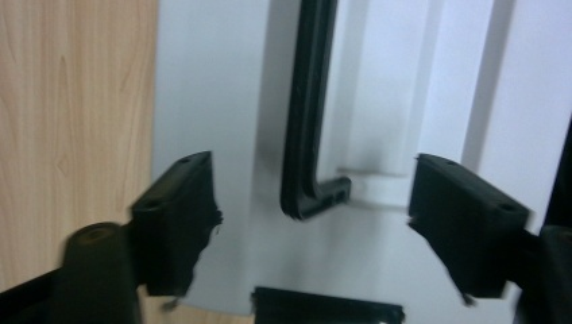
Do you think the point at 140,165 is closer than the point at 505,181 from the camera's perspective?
No

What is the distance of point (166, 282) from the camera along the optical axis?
2.97 inches

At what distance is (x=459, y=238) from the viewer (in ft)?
0.249

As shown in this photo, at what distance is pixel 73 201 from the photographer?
29.0 cm

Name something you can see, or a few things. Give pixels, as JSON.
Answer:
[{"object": "handle", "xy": [306, 122]}, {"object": "lid", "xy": [209, 101]}]

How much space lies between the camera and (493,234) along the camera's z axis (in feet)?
0.218

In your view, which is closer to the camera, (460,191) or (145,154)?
(460,191)

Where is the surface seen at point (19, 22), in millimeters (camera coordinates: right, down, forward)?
(-244, -128, 267)

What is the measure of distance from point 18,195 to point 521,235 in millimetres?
394

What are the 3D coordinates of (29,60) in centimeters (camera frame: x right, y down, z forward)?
(-24.0, -9.5, 27.2)

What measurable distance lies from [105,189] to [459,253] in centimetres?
30.6

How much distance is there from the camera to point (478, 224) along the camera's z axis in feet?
0.228

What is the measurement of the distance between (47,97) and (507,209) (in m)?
0.355

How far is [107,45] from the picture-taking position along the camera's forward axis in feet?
0.872

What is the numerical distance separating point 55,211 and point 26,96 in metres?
0.114

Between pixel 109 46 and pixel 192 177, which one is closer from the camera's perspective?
pixel 192 177

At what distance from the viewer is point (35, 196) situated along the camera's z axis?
291 mm

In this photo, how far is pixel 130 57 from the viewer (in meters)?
0.266
